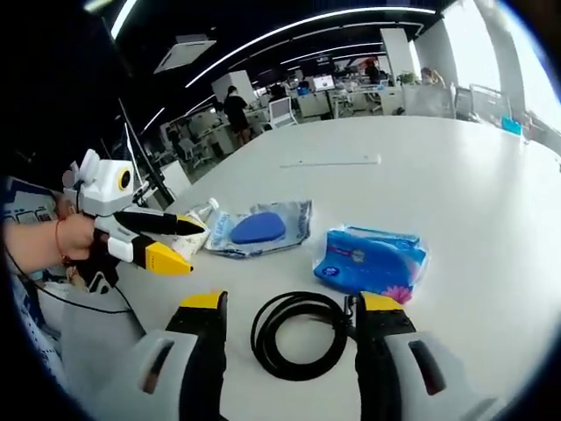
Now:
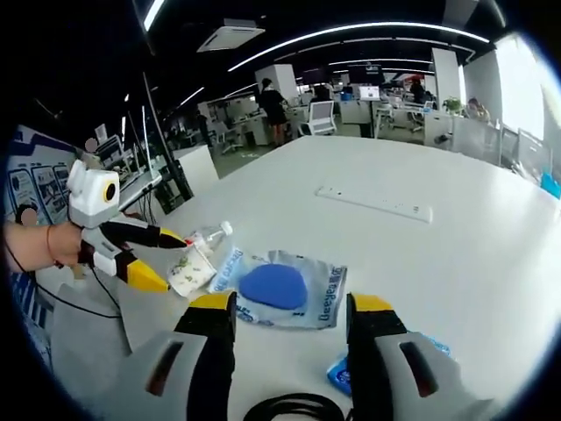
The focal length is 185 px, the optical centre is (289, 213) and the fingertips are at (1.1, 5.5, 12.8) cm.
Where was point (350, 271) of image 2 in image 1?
[315, 202]
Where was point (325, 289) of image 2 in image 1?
[298, 218]
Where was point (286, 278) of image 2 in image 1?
[266, 220]
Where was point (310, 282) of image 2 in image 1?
[286, 218]
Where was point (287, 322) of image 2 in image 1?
[272, 246]
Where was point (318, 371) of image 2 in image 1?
[305, 275]
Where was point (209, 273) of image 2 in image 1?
[205, 233]
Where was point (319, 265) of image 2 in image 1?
[290, 205]
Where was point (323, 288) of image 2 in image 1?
[297, 218]
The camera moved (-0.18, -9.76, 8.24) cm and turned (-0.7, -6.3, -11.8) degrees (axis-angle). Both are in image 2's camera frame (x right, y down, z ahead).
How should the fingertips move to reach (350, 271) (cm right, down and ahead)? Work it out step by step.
In image 1: (315, 202)
Lens distortion: small
With the camera's turn undone = (315, 202) rotated by (0.7, 6.3, 11.8) degrees = (338, 207)
Disparity in y = 207 - 271 = -64 px
Pixels from centre = 207 - 213 = -6 px
Depth = (focal length × move down - pixels from centre × move ahead) / disparity = (185 × (-9.76) - (-6) × 8.24) / (-64) = (-1805.6 - (-49.44)) / (-64) = -1756.16 / (-64) = 27.4 cm
Right of the camera ≈ 9.8 cm
Down from the camera ≈ 9.4 cm
Offset = (right, down, depth) - fingertips = (9.8, 9.4, 27.4) - (1.1, 5.5, 12.8) = (8.7, 3.9, 14.6) cm
If I closed now, would that point be between the fingertips? no
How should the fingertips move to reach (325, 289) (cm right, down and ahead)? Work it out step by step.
In image 1: (298, 218)
Lens distortion: too large to triangulate
Depth ≈ 24.3 cm
Right of the camera ≈ 5.2 cm
Down from the camera ≈ 10.8 cm
Offset = (right, down, depth) - fingertips = (5.2, 10.8, 24.3) - (1.1, 5.5, 12.8) = (4.1, 5.3, 11.5) cm
If I closed now, would that point be between the fingertips? no
